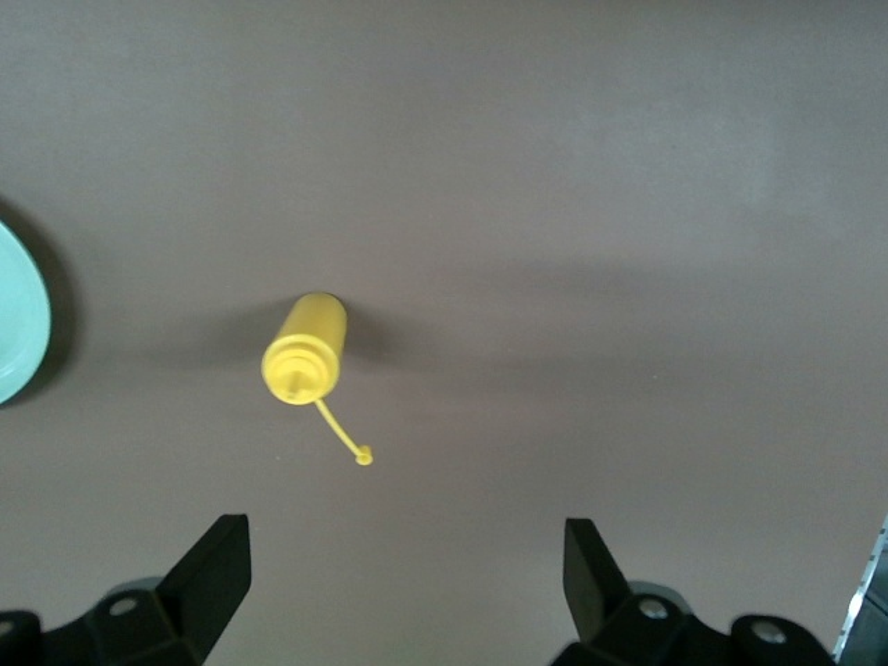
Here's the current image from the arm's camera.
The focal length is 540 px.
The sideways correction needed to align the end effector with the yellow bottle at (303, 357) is 0.078 m left.
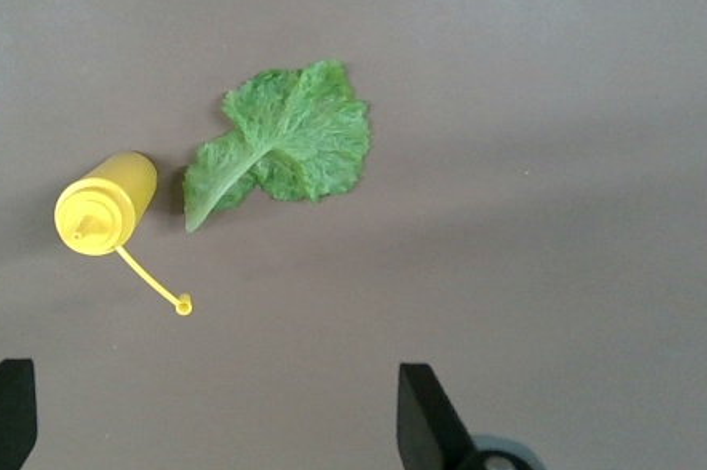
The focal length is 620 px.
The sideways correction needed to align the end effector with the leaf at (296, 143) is 0.040 m right.
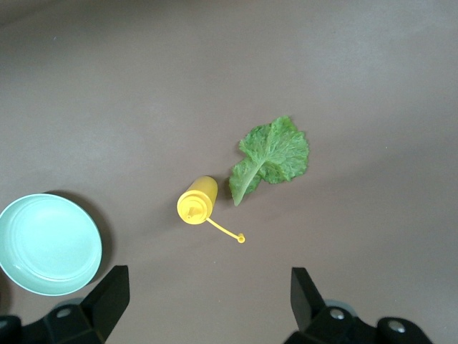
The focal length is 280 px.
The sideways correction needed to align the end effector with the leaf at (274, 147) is 0.089 m right.
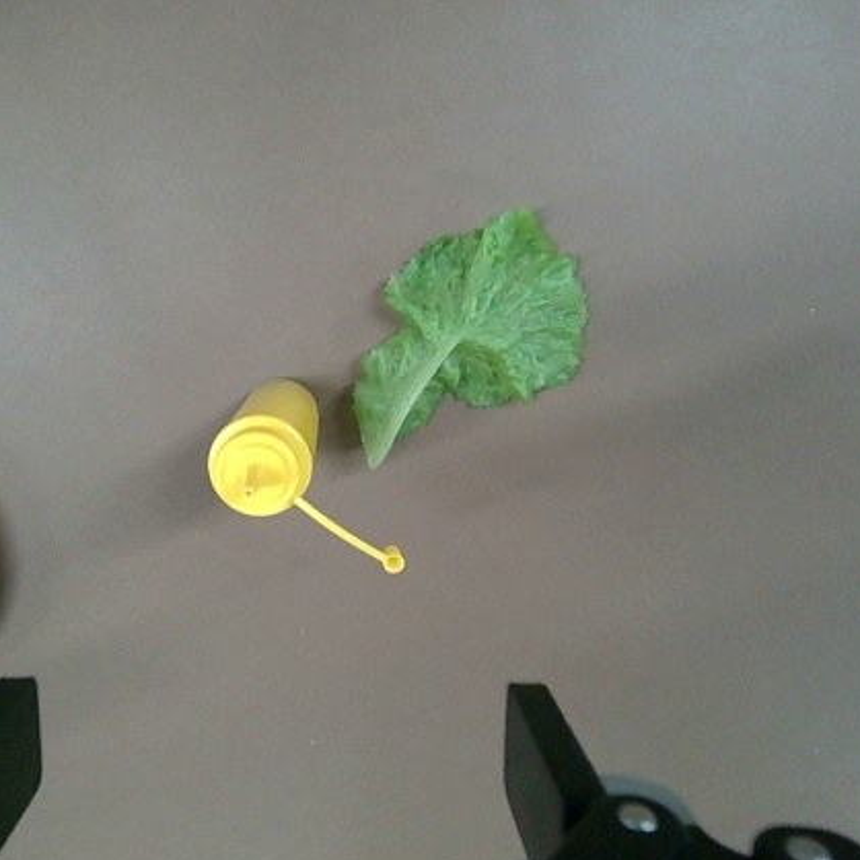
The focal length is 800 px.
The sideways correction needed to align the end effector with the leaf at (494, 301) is 0.110 m right.
